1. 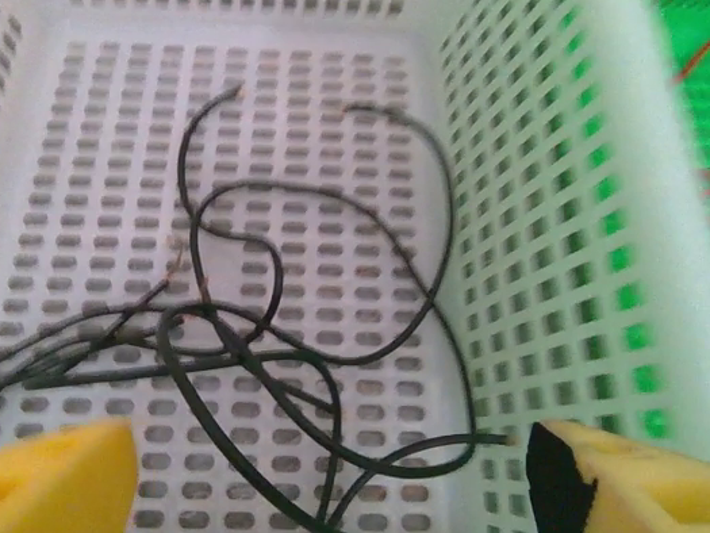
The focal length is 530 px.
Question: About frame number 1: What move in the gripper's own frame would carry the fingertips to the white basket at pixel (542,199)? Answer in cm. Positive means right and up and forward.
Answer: [7, 1, 9]

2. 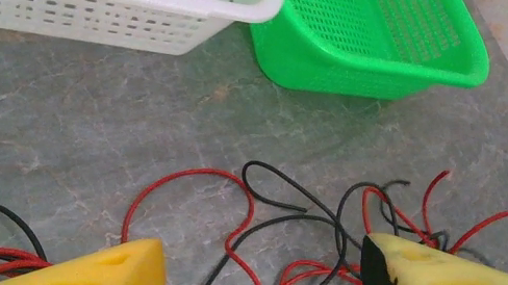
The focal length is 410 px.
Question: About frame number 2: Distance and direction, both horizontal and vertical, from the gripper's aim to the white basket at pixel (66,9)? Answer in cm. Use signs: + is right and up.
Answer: [-13, 1]

